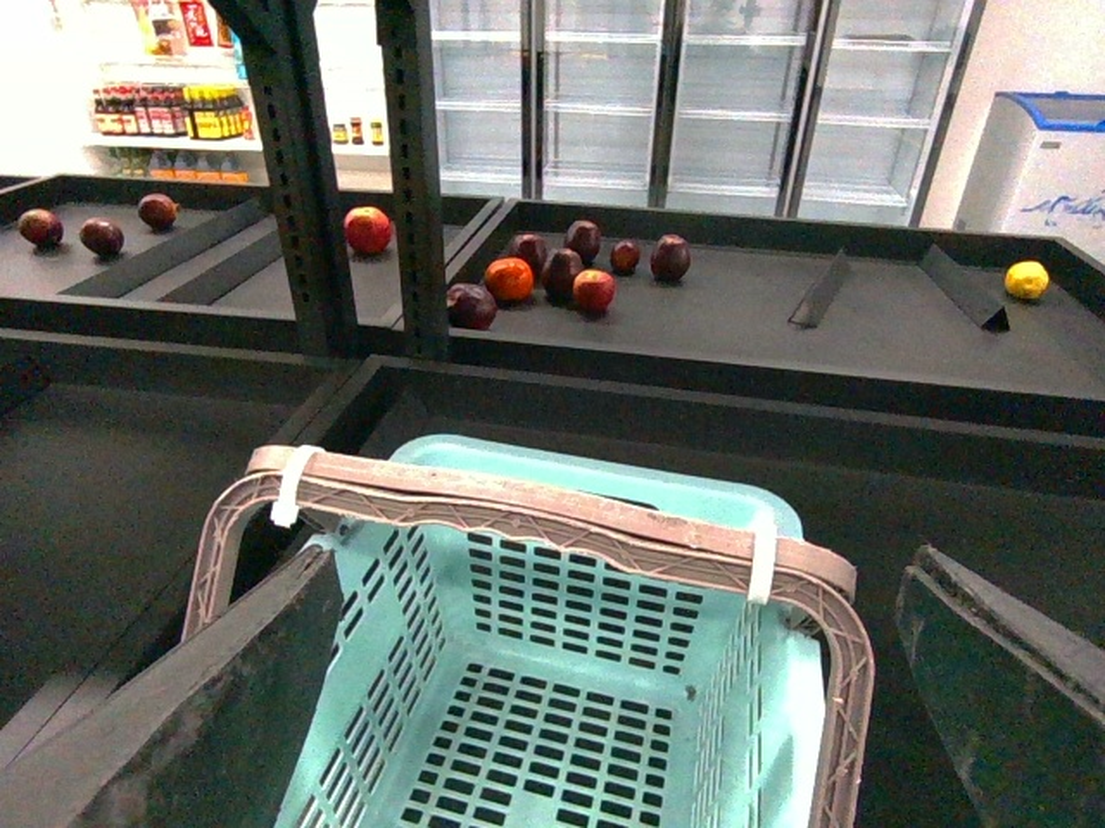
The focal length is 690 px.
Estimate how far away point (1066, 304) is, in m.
1.285
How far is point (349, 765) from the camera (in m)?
0.422
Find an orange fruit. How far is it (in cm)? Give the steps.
Position in the image: (510, 278)
Edges: (484, 281), (534, 281)
Span in the image = 534 - 484 = 50 px
True span ≈ 9.2 cm
Distance from the camera = focal length × true span / span in the image = 690 × 9.2 / 50 = 127.0 cm
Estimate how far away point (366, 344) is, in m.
1.011
